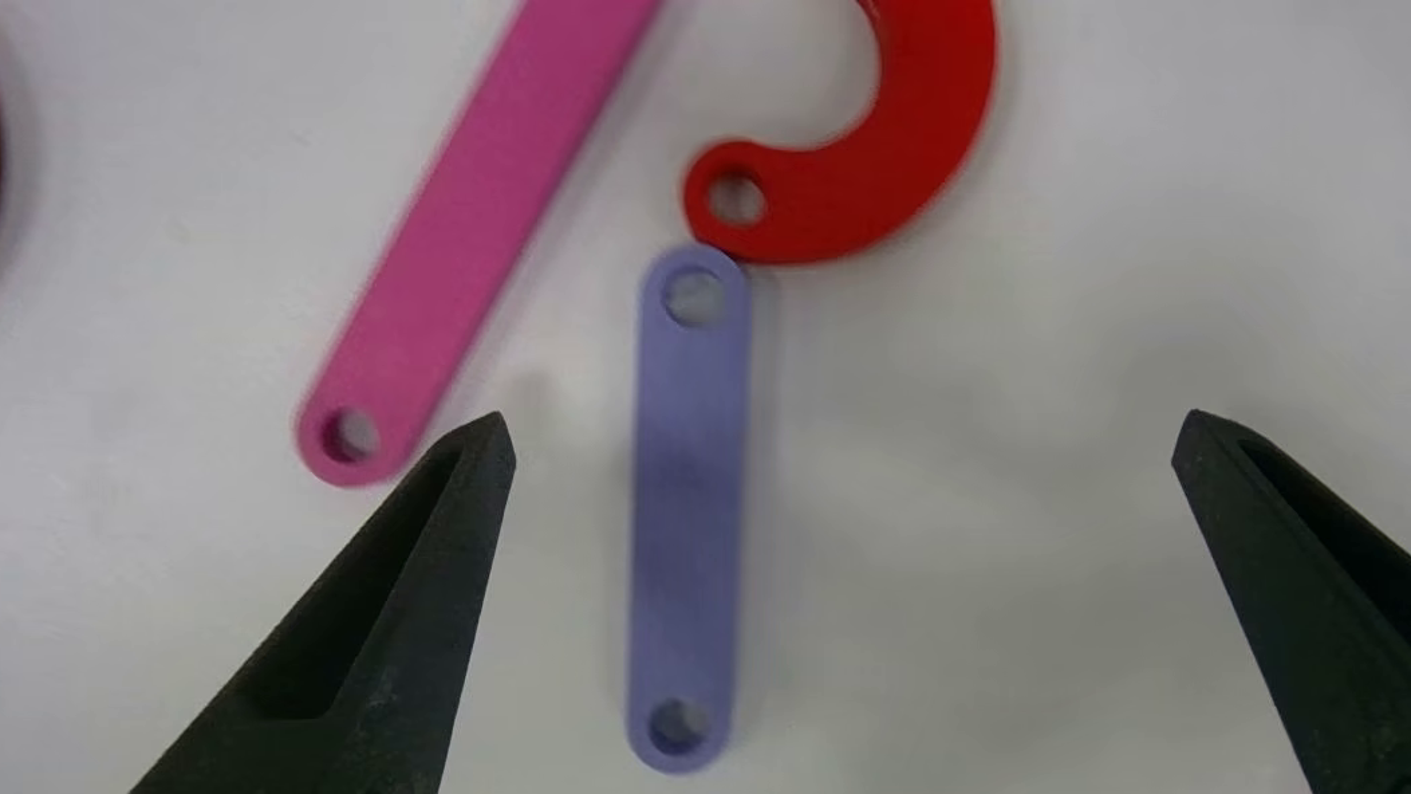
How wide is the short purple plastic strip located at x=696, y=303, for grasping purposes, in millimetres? 18
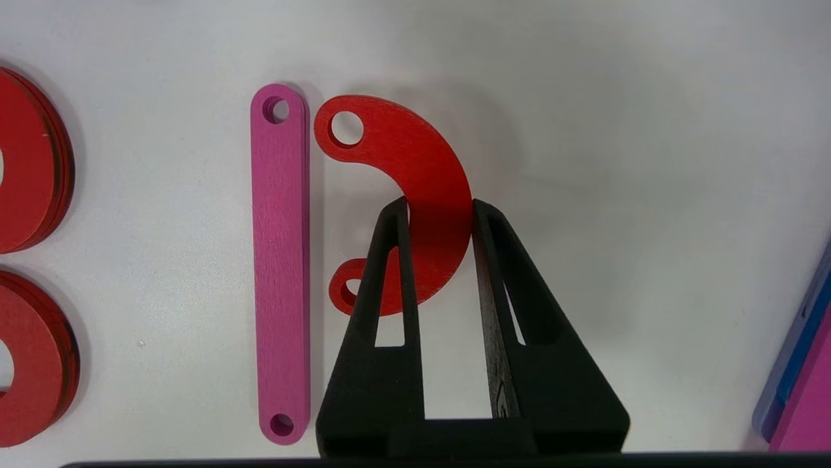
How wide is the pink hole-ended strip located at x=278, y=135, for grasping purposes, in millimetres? 19
